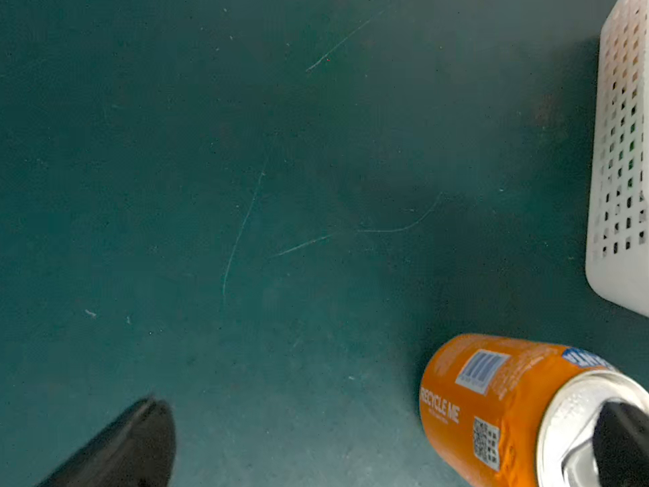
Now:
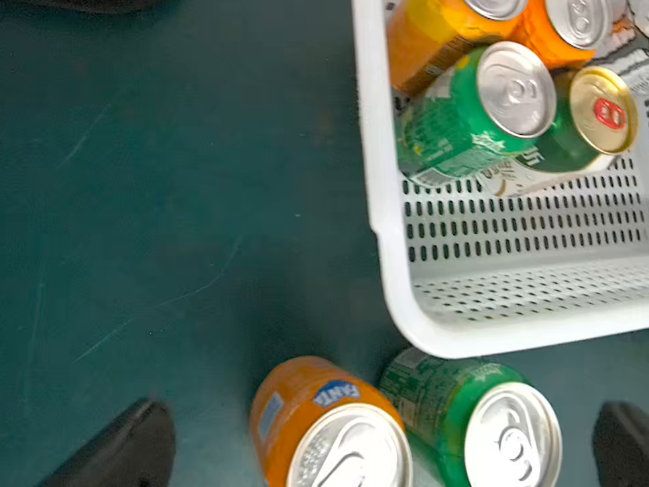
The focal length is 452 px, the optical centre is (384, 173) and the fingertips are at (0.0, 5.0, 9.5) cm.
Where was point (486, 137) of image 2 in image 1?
out of view
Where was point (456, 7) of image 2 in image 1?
out of view
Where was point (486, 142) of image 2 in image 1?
out of view
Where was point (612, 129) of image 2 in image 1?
out of view
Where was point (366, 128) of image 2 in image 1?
out of view
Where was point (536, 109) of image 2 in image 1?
out of view
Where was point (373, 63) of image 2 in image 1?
out of view
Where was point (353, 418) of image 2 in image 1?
[609, 391]
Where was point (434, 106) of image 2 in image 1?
out of view
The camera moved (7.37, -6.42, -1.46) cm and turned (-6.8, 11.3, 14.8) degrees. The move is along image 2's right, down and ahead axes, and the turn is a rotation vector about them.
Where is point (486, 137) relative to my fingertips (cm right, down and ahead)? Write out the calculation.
In image 1: out of view, so can't triangulate
Estimated depth ≈ 25.0 cm
Right of the camera = (x - centre x) · depth / focal length = (486 - 384) · 25.0 / 452 = 5.6 cm
Down from the camera = (y - centre y) · depth / focal length = (137 - 173) · 25.0 / 452 = -2.0 cm
From the fingertips = (right, down, depth) - fingertips = (5.6, -2.0, 25.0) - (0.0, 5.0, 9.5) = (5.6, -7.0, 15.5) cm
Between the fingers? no
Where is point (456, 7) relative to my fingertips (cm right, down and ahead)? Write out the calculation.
In image 1: out of view, so can't triangulate
Estimated depth ≈ 25.6 cm
Right of the camera ≈ 4.0 cm
Down from the camera ≈ -8.8 cm
From the fingertips = (right, down, depth) - fingertips = (4.0, -8.8, 25.6) - (0.0, 5.0, 9.5) = (4.0, -13.8, 16.1) cm
Between the fingers? no
